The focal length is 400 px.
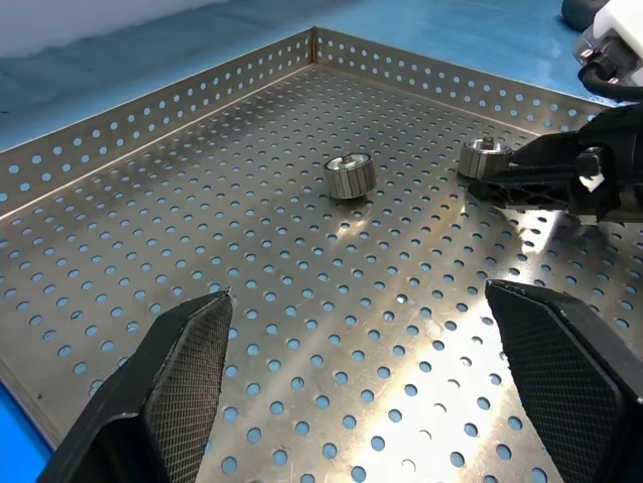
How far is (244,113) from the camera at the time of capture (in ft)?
1.197

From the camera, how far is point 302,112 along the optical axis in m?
0.367

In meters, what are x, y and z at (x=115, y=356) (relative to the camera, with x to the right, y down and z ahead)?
(-0.102, 0.057, 0.194)

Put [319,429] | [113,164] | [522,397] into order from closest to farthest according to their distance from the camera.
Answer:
[522,397] → [319,429] → [113,164]

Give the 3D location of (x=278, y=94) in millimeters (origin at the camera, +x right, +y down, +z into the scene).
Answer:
(-43, -146, 394)

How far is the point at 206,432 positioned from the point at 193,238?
18.4 cm

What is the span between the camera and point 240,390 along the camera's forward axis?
0.181 meters

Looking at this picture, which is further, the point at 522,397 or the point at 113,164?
the point at 113,164

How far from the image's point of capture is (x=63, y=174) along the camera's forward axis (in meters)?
0.285

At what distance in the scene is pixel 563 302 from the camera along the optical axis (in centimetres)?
7.8

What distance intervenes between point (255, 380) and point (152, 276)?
9.2 cm

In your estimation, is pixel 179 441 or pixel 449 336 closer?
pixel 179 441

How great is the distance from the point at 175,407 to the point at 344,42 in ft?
1.380

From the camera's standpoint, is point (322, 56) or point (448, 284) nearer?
point (448, 284)

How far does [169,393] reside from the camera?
67 mm

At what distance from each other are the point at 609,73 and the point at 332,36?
0.264 m

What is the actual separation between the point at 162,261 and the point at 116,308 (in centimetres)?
3.7

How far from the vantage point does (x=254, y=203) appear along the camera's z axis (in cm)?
27.6

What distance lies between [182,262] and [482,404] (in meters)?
0.178

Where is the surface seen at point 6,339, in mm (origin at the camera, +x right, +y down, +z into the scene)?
(-162, 50, 201)

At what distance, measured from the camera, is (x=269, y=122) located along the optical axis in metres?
0.352

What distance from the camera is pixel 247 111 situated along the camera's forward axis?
0.368m

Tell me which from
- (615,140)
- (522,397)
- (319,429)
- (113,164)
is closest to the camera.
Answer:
(522,397)
